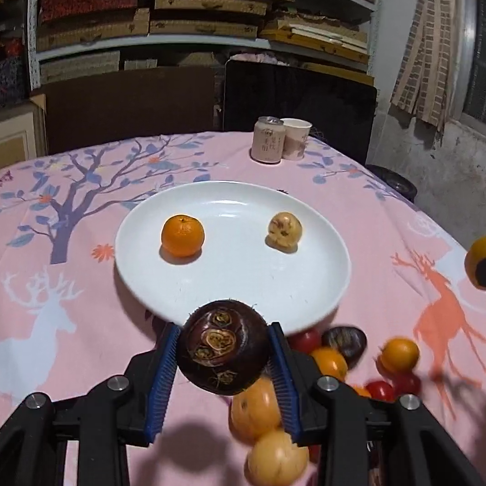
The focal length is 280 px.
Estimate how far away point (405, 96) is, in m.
1.13
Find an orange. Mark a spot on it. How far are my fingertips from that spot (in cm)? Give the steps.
Where the fingertips would meet: at (221, 335), depth ≈ 13.1 cm
Orange: at (181, 238), depth ≈ 28.6 cm
Forward = object depth - fingertip depth = 28.6 - 13.1 = 15.5 cm
Right of the fingertips ≈ -4.1 cm
Down from the fingertips ≈ -5.9 cm
Distance = √(forward² + right² + down²) = √(15.5² + (-4.1)² + (-5.9)²) = 17.1 cm
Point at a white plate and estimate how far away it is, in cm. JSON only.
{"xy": [295, 289], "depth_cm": 28.7}
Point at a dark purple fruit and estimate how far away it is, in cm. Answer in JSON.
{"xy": [222, 353], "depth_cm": 10.3}
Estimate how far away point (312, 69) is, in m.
1.23
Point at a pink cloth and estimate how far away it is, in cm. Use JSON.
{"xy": [27, 264], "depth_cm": 28.7}
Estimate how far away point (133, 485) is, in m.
0.14
